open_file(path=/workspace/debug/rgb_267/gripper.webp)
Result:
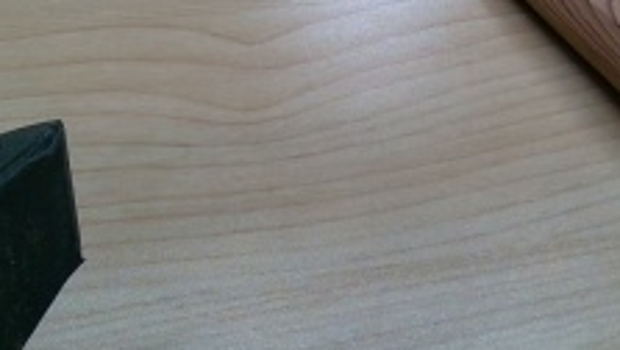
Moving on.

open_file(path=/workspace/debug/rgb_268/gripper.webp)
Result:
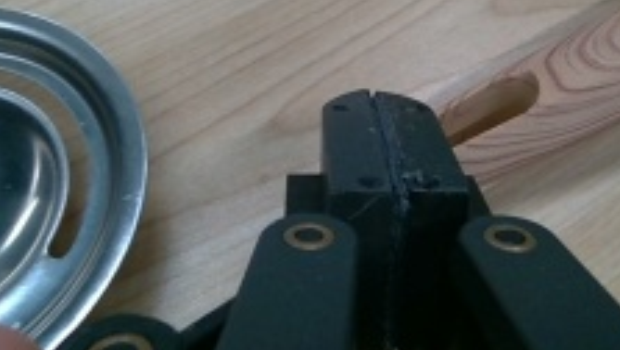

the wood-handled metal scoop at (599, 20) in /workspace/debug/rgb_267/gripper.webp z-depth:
15.0 centimetres
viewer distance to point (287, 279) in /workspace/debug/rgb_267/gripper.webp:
12.6 centimetres
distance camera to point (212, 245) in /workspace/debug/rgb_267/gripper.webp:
13.0 centimetres
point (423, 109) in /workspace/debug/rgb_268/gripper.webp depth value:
9.4 centimetres
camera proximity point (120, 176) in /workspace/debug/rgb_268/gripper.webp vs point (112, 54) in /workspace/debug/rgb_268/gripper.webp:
Point (120, 176) in /workspace/debug/rgb_268/gripper.webp
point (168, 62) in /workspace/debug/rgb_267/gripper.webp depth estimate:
16.2 centimetres
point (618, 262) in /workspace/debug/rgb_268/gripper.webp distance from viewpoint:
11.1 centimetres
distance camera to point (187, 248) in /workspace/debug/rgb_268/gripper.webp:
10.8 centimetres
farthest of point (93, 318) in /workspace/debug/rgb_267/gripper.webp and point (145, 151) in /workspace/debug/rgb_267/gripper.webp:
Point (145, 151) in /workspace/debug/rgb_267/gripper.webp
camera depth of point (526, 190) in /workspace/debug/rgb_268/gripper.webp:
11.6 centimetres
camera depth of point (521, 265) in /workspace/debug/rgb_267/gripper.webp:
12.8 centimetres
